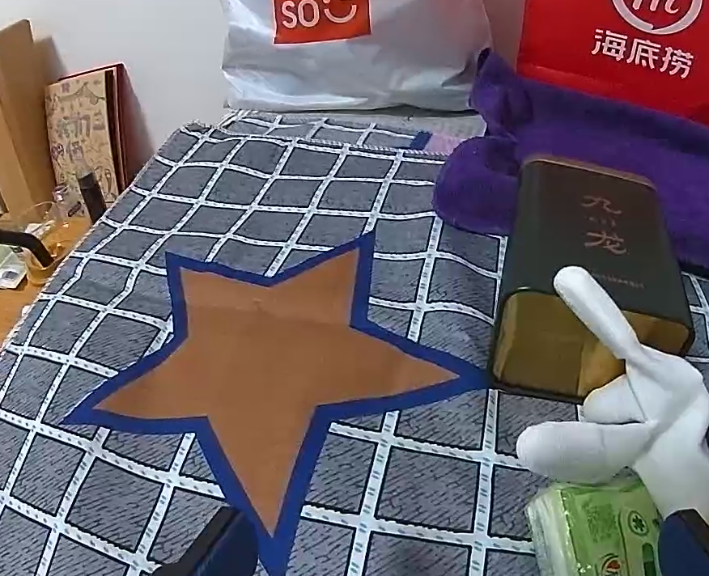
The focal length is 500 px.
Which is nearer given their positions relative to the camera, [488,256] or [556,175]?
[556,175]

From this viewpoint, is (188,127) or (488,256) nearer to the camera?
(488,256)

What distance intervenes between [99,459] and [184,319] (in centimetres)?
8.9

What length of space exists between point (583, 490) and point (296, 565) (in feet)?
0.348

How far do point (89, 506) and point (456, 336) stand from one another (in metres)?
0.188

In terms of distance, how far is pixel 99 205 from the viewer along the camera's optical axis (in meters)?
0.604

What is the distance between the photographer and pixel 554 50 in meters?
0.406

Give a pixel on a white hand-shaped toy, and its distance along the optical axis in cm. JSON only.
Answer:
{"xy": [637, 395], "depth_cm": 14.6}

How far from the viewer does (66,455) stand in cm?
19.5

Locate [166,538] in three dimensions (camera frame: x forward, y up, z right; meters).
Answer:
(0.170, -0.093, -0.079)

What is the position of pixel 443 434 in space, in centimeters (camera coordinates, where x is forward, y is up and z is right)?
(20.0, -6.1, 3.7)

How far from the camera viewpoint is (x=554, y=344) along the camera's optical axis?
0.189 m

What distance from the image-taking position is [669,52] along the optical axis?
35.7 cm

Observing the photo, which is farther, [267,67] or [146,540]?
[267,67]

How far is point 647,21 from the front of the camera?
34.8cm

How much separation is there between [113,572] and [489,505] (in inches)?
6.05

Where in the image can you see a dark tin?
(588, 265)

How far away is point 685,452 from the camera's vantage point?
0.448ft

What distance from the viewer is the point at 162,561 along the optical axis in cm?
16.2
